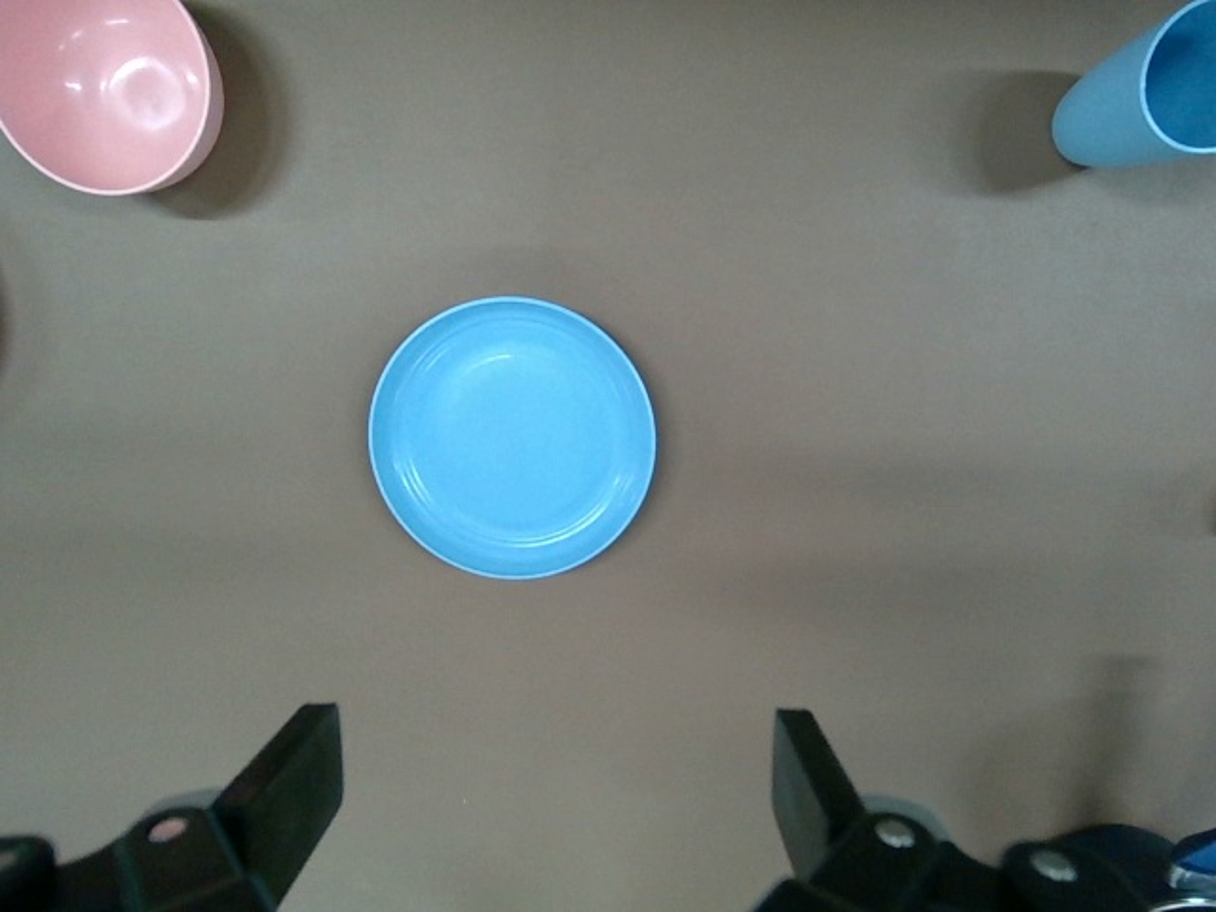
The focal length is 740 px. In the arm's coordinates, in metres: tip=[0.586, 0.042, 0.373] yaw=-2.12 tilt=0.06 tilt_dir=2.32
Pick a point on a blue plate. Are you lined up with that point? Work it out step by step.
Blue plate: at (513, 437)
Going straight down, the gripper lands at: (600, 452)
Error right in the image ~ -0.061 m
Error up in the image ~ 0.010 m
Image right, in the arm's axes = (cos(yaw), sin(yaw)) = (cos(-2.12), sin(-2.12)) = (-0.522, -0.853)
Image up, in the arm's axes = (-sin(yaw), cos(yaw)) = (0.853, -0.522)
Move = error right * image right + error up * image up = -0.061 * (-0.522, -0.853) + 0.010 * (0.853, -0.522) = (0.040, 0.047) m
New position = tip + move = (0.586, 0.042) + (0.040, 0.047) = (0.626, 0.089) m
Length of the move = sqrt(0.040**2 + 0.047**2) = 0.062 m
Lined up (within 0.02 m)? 0.062 >= 0.02, so no
